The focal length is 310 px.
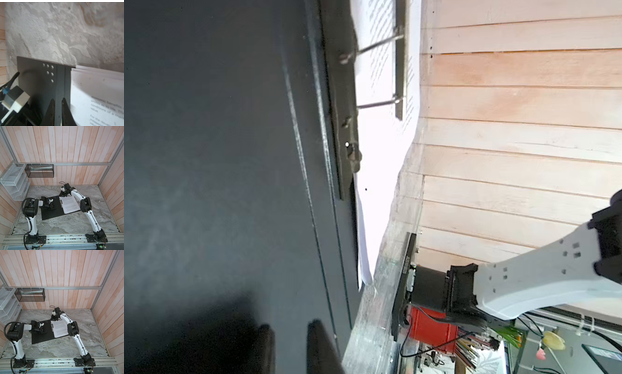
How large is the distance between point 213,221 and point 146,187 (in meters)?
0.02

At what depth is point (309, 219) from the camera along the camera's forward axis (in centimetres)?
11.3

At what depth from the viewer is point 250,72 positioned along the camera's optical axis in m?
0.06

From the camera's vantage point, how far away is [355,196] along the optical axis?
16.0 centimetres

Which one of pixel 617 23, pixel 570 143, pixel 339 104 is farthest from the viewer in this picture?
pixel 570 143

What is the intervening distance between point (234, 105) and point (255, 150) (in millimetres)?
13

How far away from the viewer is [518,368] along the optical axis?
3.347 feet

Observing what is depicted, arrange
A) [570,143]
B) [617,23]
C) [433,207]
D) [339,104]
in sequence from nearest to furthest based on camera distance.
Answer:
1. [339,104]
2. [617,23]
3. [570,143]
4. [433,207]

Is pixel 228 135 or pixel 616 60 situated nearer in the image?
pixel 228 135

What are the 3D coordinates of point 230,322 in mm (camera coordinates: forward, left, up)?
(75, 36, -32)

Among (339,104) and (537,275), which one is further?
(537,275)

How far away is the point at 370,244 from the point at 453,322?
0.40 meters

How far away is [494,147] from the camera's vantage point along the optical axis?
81.0 cm

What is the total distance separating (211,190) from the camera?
5.8 cm

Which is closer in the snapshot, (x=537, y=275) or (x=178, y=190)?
(x=178, y=190)

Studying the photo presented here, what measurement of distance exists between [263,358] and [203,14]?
0.07 metres

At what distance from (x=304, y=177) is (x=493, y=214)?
84.0cm

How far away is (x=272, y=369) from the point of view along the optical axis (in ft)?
0.26

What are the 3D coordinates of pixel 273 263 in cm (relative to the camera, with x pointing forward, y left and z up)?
(9.0, 3.0, -2.1)

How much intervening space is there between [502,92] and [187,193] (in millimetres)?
785

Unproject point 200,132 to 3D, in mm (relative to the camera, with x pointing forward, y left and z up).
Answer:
(52, 32, 9)

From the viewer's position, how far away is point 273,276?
0.304 ft

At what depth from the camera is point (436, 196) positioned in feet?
2.95
